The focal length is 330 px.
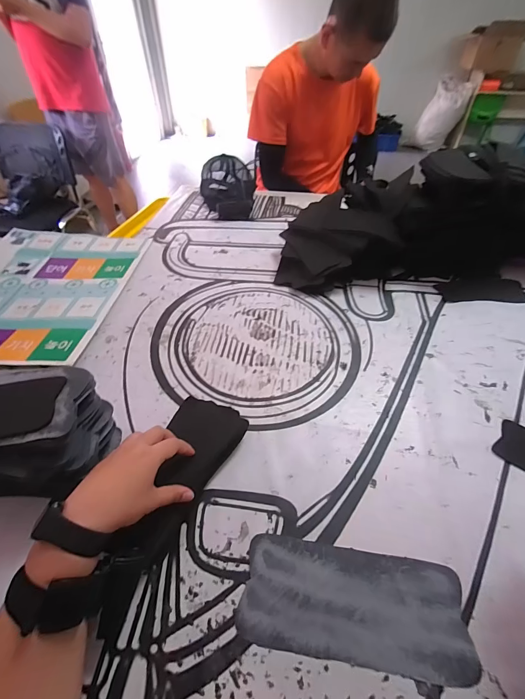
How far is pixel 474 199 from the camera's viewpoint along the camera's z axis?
65.7 centimetres

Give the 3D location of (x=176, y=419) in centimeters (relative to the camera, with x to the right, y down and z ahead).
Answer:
(-12.4, 10.0, 46.9)

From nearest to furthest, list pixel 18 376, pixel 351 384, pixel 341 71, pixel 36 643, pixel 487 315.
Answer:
pixel 36 643 → pixel 18 376 → pixel 351 384 → pixel 487 315 → pixel 341 71

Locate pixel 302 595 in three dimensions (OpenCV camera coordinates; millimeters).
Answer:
(43, 265, 349)

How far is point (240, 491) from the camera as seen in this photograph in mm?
424

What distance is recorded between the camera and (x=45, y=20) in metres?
1.384

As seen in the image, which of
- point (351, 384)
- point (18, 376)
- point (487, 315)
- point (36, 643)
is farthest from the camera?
point (487, 315)

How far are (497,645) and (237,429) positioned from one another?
347 mm

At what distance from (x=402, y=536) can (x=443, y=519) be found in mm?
58

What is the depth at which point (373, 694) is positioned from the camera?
0.986ft

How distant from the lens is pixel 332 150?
126.1 centimetres

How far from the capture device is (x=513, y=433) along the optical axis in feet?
1.590

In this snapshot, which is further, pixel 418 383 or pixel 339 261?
pixel 339 261

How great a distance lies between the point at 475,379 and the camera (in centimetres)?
55.3

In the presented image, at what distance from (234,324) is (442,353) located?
1.279 ft

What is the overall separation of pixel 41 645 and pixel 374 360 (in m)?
0.540

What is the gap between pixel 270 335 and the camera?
617 mm

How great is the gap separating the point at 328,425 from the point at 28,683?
0.396 m

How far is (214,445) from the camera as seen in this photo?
1.429ft

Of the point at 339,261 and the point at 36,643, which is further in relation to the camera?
the point at 339,261

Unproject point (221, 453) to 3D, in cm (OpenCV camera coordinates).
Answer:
(-5.5, 14.0, 43.8)

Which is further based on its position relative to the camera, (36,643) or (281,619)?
(281,619)

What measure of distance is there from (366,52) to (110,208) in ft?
6.259
